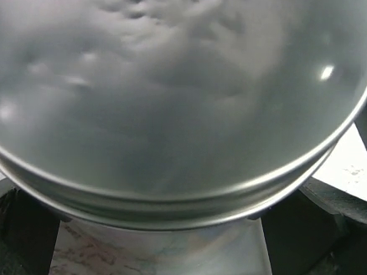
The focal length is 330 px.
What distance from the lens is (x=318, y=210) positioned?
89 mm

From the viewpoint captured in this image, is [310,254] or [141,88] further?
[310,254]

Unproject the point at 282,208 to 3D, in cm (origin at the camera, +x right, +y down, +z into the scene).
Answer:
(3.4, 2.4, 11.6)

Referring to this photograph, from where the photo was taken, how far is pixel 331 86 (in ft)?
0.188

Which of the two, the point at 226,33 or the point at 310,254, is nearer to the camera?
the point at 226,33

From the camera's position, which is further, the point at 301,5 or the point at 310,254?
the point at 310,254

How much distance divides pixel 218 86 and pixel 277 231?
0.268 feet

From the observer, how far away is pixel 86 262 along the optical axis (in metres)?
0.135

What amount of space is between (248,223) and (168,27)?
0.349 feet

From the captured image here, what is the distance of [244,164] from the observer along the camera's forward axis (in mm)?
53

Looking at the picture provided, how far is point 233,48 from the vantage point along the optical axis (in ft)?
0.200

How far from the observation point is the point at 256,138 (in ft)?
0.179

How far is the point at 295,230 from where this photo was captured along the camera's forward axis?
10.5 centimetres

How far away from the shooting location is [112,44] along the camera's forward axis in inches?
2.40

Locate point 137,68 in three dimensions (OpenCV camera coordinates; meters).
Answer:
(-0.009, -0.013, 0.059)

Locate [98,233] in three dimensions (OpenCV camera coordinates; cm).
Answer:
(-3.6, 4.1, 13.9)

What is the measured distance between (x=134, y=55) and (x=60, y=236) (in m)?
0.106

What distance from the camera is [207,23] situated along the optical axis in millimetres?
63

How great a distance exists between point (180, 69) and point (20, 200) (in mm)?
66
